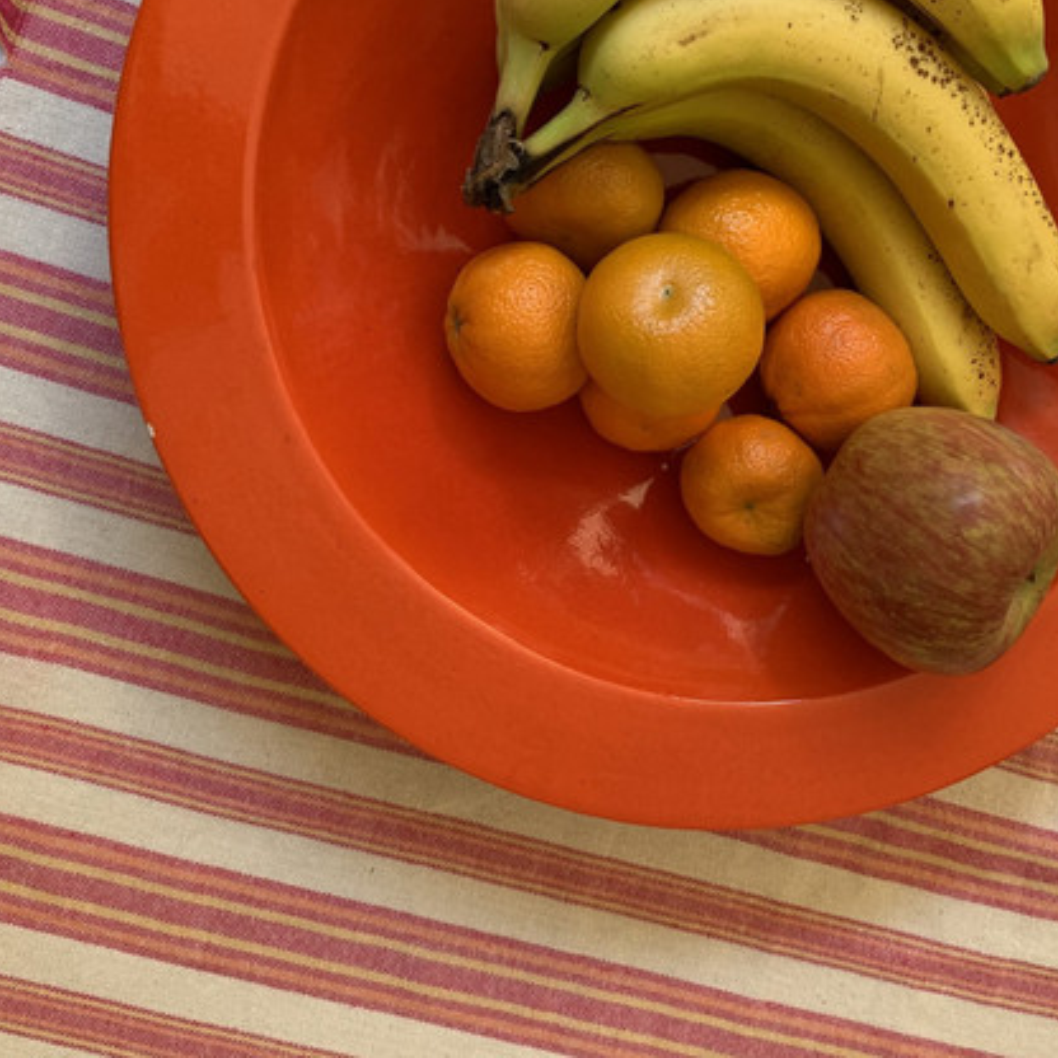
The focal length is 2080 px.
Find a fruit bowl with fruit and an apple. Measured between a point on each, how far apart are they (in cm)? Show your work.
Fruit bowl with fruit: pixel (743, 39), depth: about 63.1 cm
Apple: pixel (939, 535), depth: about 61.4 cm
Gap across the image: about 15.9 cm
Depth gap = 63.1 - 61.4 = 1.7 cm
Straight-line distance = sqrt(gap across the image^2 + depth gap^2) = sqrt(15.9^2 + 1.7^2) = 16.0 cm
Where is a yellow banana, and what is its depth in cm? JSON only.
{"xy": [860, 100], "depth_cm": 64.0}
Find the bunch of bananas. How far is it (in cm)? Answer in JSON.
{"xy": [799, 52], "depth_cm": 63.5}
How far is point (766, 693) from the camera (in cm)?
66.1
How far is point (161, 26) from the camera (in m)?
0.624
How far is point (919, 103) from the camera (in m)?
0.642
